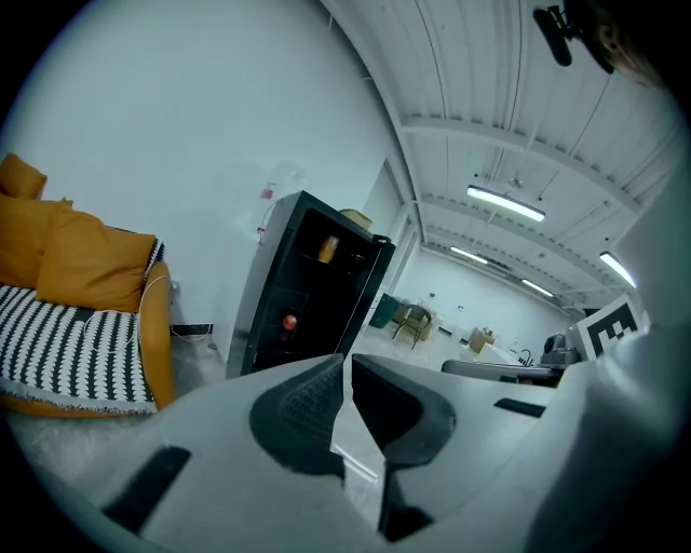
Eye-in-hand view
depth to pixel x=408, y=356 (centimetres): 222
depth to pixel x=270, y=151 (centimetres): 83
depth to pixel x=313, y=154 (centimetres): 108
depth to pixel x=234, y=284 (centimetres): 100
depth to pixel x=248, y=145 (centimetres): 72
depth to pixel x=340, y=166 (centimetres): 135
